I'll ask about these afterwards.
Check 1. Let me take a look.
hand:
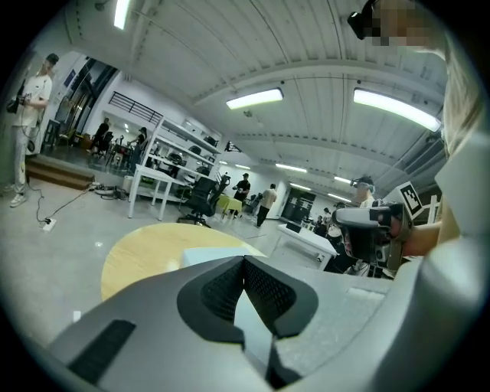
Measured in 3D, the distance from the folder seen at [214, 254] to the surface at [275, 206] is 5.1m.
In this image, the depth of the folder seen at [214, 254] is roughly 0.3m.
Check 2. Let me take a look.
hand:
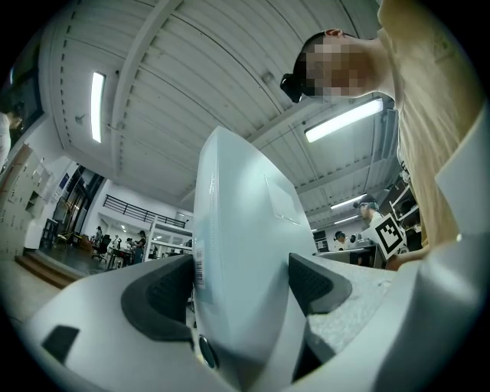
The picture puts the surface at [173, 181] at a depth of 2.7m.
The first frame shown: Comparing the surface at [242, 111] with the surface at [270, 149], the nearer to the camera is the surface at [242, 111].
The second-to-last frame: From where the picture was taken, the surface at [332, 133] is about 2.0m away.
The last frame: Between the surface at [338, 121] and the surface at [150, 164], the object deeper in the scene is the surface at [150, 164].
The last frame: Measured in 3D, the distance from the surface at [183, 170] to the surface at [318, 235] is 6.4m.
